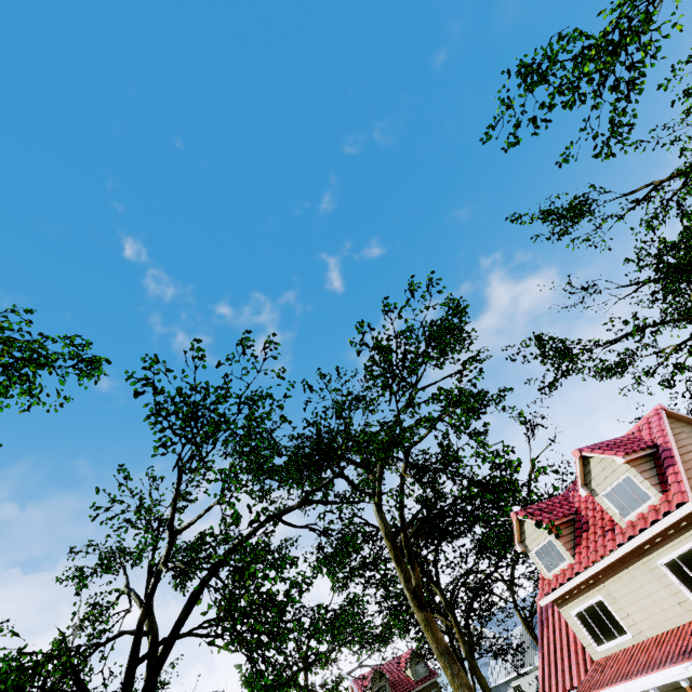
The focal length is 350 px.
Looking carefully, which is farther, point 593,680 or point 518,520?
point 518,520

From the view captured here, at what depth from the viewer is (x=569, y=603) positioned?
14891 mm

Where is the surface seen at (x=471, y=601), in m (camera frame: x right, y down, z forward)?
(10.21, 20.73, 28.05)

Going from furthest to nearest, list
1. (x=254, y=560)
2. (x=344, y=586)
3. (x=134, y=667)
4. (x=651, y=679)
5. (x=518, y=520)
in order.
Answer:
(x=344, y=586) → (x=518, y=520) → (x=651, y=679) → (x=134, y=667) → (x=254, y=560)

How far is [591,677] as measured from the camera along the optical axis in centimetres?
1312

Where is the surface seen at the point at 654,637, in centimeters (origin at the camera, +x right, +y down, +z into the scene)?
(1079, 1019, 1209)

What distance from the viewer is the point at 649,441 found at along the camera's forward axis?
550 inches

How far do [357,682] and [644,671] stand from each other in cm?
4119

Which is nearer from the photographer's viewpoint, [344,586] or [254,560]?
[254,560]

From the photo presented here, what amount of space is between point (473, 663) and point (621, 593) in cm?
1875

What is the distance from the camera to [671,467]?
12.1 meters

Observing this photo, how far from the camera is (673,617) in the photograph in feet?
38.3

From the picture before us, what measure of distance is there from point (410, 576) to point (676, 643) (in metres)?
14.4

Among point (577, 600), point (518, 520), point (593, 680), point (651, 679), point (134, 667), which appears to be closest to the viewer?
point (134, 667)

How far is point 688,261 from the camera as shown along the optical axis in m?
23.0

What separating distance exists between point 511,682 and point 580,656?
38.4 metres

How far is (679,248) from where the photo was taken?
2294cm

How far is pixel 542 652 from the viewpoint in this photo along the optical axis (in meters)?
18.2

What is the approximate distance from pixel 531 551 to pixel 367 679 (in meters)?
32.8

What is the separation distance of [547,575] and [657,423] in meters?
8.28

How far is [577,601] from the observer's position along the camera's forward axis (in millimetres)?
14539

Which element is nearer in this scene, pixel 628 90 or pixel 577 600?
pixel 628 90

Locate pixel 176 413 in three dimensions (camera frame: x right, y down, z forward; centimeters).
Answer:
(-327, 131, 669)
